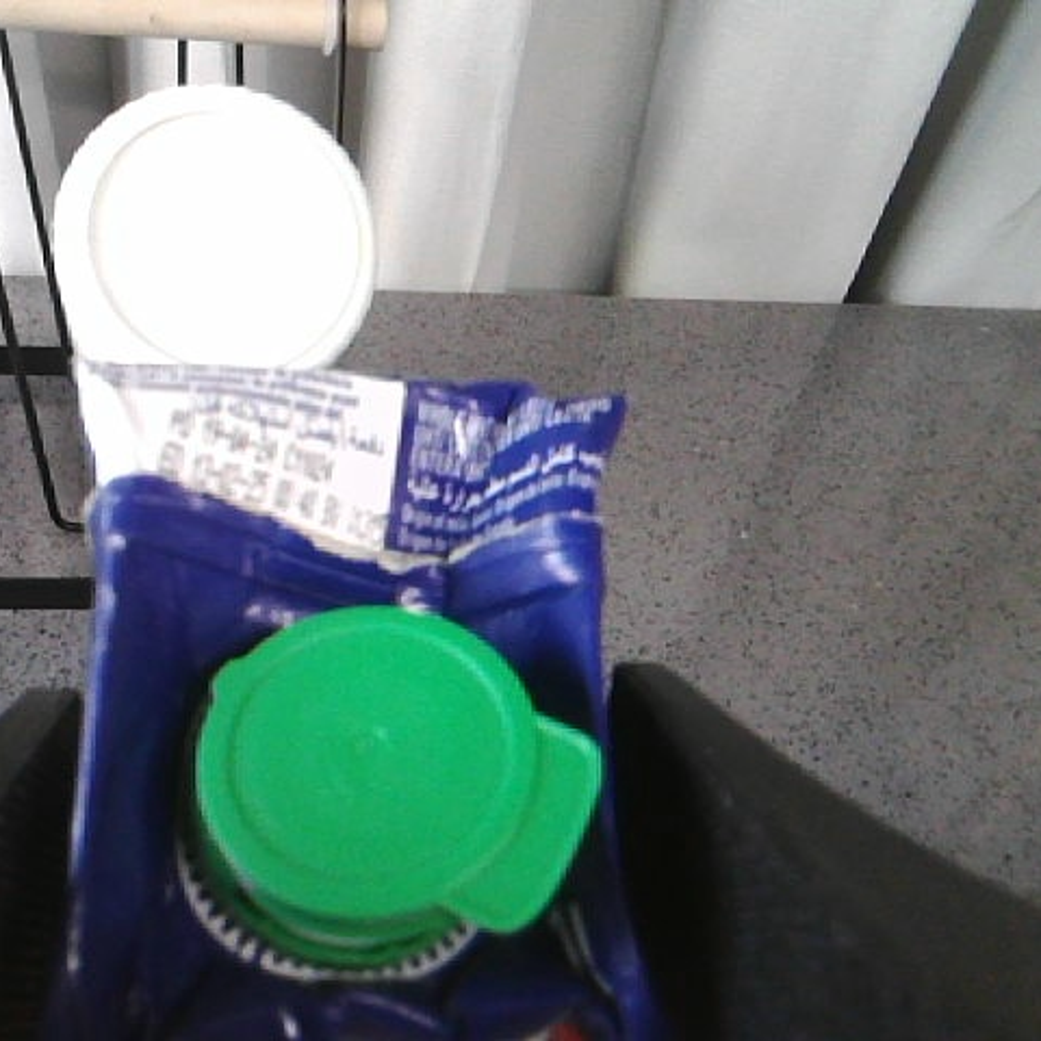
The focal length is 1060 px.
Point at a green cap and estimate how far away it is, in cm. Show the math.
Position in the image: (384, 786)
Opposite edges: (200, 819), (584, 735)
Apparent span = √((584 − 200)² + (819 − 735)²) = 393 px
Real span ≈ 3.3 cm
Distance = focal length × real span ÷ apparent span = 1060 × 3.3 ÷ 393 = 8.9 cm
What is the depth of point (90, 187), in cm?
23.0
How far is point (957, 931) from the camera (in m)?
0.067
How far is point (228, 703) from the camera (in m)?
0.088
